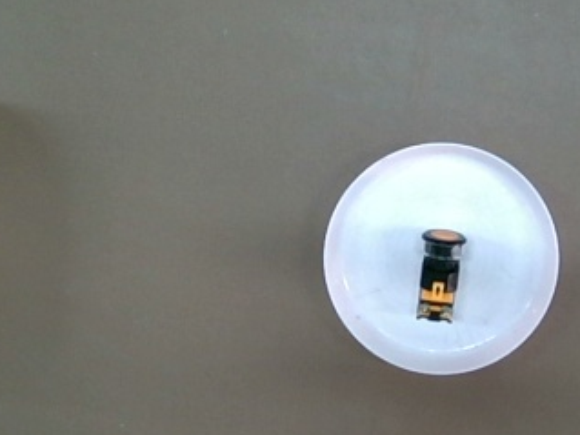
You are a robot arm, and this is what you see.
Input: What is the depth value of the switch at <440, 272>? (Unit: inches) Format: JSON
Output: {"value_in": 20.6}
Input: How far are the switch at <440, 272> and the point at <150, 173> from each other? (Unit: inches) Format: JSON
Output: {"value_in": 9.9}
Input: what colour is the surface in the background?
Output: it's a brownish grey.
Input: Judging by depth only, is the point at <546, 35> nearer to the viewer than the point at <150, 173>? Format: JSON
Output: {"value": true}
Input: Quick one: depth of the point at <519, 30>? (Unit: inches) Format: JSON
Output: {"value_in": 20.6}
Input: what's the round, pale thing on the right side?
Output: a shallow dish or plate
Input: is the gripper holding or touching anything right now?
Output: no, nothing in view
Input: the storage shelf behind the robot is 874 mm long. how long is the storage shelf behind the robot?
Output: 874 mm
